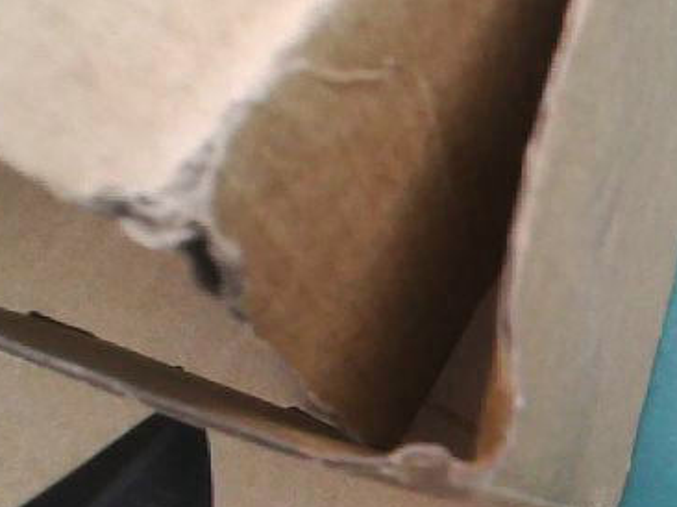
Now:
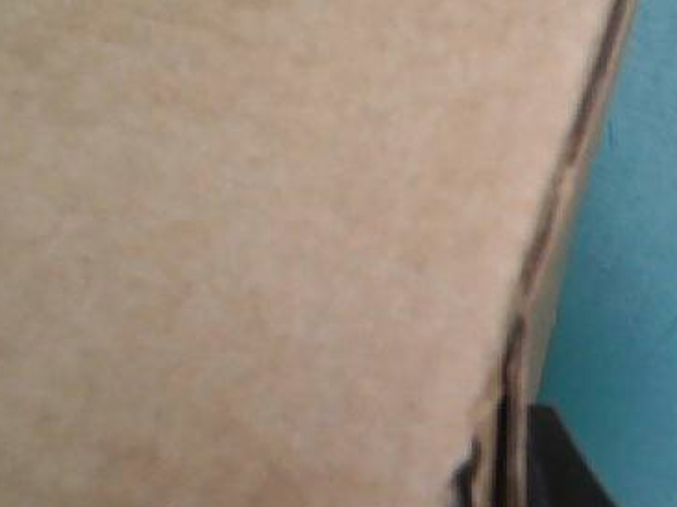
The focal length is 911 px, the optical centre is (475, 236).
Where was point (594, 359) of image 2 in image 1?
out of view
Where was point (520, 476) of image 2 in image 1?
on the gripper
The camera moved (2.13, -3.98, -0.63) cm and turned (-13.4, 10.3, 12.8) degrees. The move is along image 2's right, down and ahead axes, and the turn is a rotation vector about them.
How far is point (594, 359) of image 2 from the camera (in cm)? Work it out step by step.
In image 1: out of view, so can't triangulate
Estimated depth ≈ 27.3 cm
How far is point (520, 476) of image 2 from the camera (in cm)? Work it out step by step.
In image 1: it moves with the camera, so can't triangulate
Estimated depth ≈ 9.8 cm
